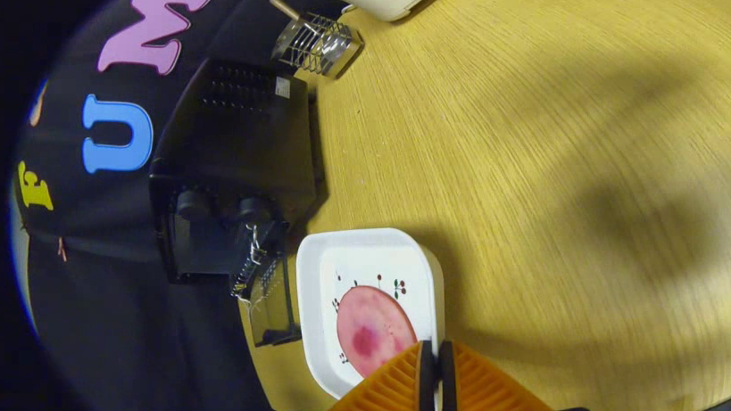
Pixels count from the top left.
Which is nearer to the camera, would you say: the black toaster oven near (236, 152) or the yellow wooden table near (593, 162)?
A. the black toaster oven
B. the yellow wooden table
B. the yellow wooden table
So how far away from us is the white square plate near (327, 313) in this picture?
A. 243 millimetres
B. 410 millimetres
A. 243 millimetres
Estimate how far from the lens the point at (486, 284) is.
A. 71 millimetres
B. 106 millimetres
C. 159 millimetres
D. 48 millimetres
C. 159 millimetres
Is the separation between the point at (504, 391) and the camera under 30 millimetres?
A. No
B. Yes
A. No
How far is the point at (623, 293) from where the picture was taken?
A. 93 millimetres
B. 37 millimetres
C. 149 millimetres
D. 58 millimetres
A. 93 millimetres
